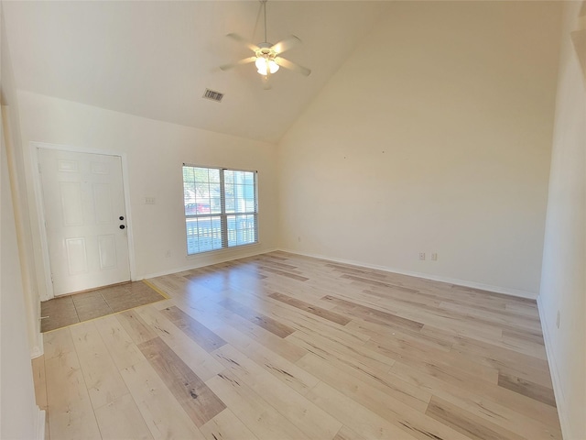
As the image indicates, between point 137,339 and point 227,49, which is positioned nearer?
point 137,339

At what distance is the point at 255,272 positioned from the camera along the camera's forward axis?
436 cm

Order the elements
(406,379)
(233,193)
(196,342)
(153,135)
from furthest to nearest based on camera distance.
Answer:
(233,193)
(153,135)
(196,342)
(406,379)

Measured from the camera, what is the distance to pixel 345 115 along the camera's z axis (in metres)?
4.66

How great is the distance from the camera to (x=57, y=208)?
3318 mm

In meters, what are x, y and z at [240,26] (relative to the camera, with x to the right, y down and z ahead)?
(-0.70, -2.57, 3.22)

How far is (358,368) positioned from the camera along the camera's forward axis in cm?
191

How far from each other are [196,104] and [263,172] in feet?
6.90

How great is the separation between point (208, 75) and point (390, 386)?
172 inches

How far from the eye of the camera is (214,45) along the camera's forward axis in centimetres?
329

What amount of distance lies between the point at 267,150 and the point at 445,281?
4483mm

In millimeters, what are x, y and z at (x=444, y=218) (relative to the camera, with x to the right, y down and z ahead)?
(2324, -21, 3725)

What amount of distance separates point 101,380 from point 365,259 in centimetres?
400

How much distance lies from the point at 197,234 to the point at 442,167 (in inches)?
175

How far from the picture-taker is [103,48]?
285 cm

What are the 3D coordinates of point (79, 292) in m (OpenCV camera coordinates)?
(-3.08, 1.05, 3.50)

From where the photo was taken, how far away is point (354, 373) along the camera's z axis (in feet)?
6.09

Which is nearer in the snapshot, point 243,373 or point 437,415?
point 437,415

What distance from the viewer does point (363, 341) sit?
88.9 inches

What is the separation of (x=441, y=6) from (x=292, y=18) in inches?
84.0

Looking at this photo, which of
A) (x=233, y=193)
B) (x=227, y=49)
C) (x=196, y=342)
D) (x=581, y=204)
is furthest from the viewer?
(x=233, y=193)

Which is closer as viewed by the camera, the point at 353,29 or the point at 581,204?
the point at 581,204

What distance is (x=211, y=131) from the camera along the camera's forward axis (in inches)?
188
